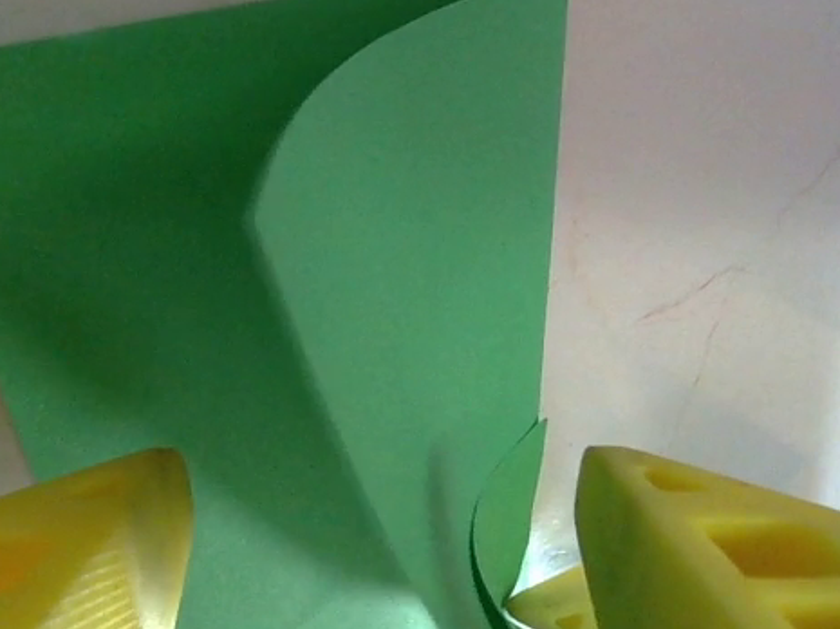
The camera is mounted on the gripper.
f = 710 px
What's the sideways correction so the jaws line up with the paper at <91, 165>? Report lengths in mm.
37 left
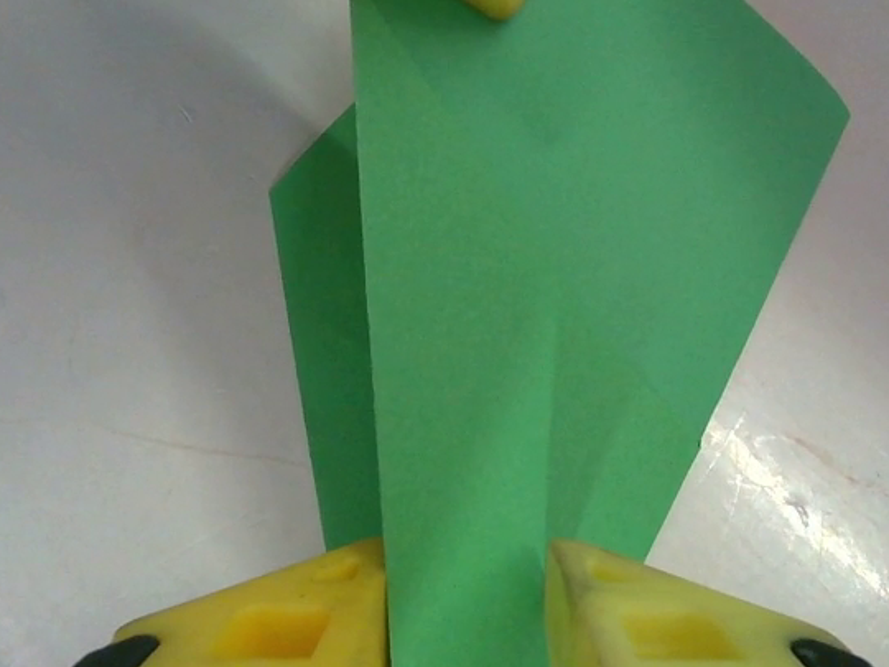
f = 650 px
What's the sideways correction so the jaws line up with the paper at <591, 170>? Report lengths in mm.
22 right
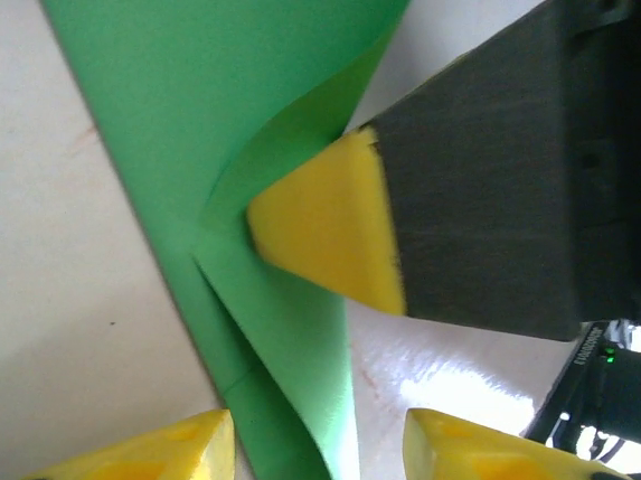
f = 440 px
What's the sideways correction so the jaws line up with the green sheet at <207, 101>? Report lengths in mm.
25 left
